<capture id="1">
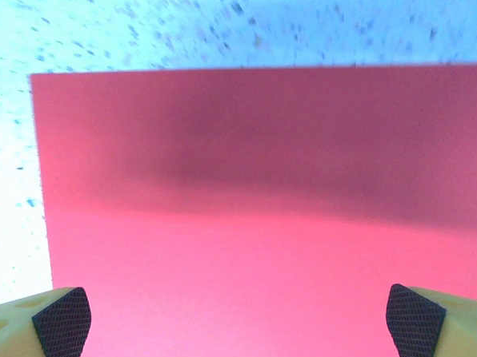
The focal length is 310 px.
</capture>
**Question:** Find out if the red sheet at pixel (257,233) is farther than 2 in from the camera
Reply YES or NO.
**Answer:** YES.

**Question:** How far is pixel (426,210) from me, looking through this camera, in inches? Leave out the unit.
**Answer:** 5.2

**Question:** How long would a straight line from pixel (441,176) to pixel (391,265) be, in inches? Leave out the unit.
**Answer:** 1.7

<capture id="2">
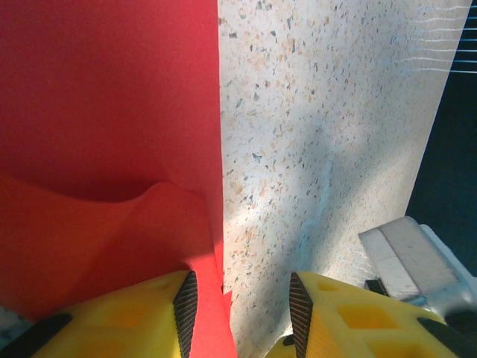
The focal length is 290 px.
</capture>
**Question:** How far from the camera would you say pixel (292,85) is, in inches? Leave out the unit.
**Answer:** 4.6

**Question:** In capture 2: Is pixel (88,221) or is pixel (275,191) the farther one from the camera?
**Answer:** pixel (275,191)

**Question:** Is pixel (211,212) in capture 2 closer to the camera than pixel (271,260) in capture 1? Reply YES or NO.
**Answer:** YES.

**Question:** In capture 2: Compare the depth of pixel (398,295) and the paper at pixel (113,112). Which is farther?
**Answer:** pixel (398,295)

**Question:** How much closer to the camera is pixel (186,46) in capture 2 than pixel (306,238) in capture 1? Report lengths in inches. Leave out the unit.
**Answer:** 2.6

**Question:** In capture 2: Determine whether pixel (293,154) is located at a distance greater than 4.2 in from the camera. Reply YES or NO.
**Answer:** YES.

